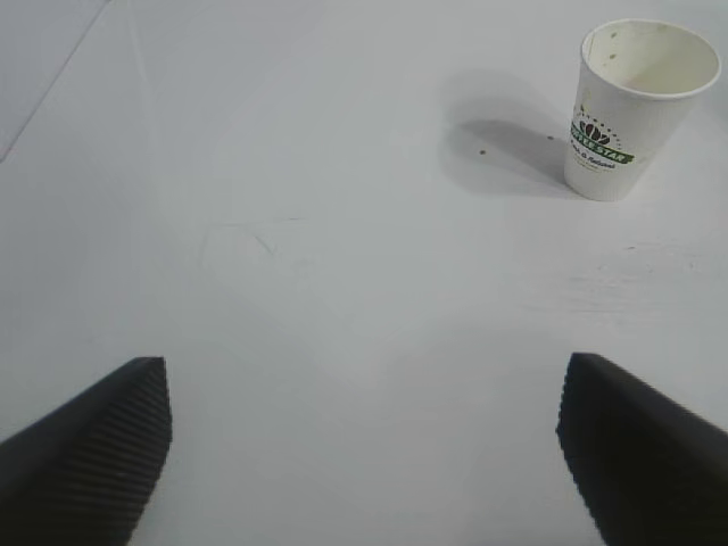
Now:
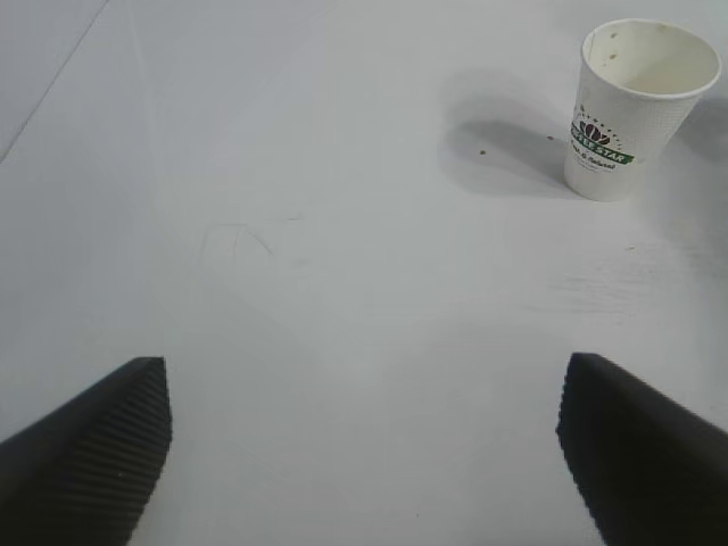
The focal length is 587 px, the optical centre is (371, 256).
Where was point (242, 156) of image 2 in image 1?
[242, 156]
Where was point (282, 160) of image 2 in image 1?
[282, 160]
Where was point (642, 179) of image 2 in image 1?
[642, 178]
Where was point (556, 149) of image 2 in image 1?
[556, 149]
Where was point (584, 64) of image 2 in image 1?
[583, 64]
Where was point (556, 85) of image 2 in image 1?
[557, 85]
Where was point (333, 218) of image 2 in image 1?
[333, 219]
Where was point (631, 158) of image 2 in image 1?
[632, 158]
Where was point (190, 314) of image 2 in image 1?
[190, 314]
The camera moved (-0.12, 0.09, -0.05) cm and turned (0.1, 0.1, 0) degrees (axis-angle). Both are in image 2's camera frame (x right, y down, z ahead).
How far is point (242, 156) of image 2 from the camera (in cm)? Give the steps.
Match in image 1: (242, 156)
Lens distortion: small
Without the rotation = (242, 156) rotated by (-0.1, -0.1, 0) degrees = (241, 157)
Disparity in x = 241 − 242 = -1 px, too small to triangulate
Depth ≈ 50.2 cm
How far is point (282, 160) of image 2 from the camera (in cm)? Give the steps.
Match in image 1: (282, 160)
Lens distortion: small
Without the rotation = (282, 160) rotated by (-0.1, -0.1, 0) degrees = (281, 161)
Disparity in x = 281 − 282 = -1 px, too small to triangulate
Depth ≈ 49.8 cm
